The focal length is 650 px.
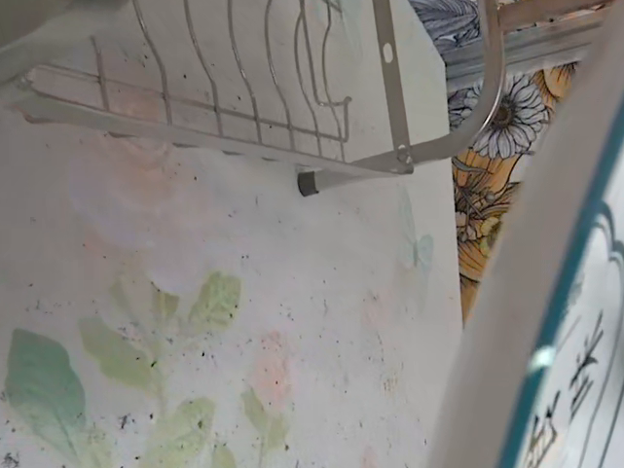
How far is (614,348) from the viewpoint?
0.453ft

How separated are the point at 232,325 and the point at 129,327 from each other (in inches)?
3.11

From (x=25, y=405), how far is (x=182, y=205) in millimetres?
129

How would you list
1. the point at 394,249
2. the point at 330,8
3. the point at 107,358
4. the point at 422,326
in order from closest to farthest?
the point at 107,358 < the point at 330,8 < the point at 394,249 < the point at 422,326

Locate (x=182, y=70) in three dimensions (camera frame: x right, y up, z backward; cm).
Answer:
(-6.6, 8.0, -37.3)

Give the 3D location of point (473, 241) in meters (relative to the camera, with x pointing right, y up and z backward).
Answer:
(0.235, -0.012, -0.921)

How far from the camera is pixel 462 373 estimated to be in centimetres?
6.8

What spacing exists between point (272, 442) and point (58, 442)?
0.500 feet

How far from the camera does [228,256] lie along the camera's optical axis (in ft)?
1.249

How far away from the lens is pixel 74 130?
299mm

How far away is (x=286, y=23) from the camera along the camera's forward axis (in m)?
0.489

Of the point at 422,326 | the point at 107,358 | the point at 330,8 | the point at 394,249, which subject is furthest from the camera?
the point at 422,326

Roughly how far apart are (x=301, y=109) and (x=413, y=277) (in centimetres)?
23.8

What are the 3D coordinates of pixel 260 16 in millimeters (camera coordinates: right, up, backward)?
(-30, 133, -457)

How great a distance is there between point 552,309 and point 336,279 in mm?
436

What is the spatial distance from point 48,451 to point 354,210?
0.340m

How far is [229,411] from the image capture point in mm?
359

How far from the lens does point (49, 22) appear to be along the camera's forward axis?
0.475ft

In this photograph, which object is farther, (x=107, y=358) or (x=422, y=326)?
(x=422, y=326)

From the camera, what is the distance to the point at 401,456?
1.841 feet

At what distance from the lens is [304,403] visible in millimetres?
432

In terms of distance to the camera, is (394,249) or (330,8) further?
(394,249)
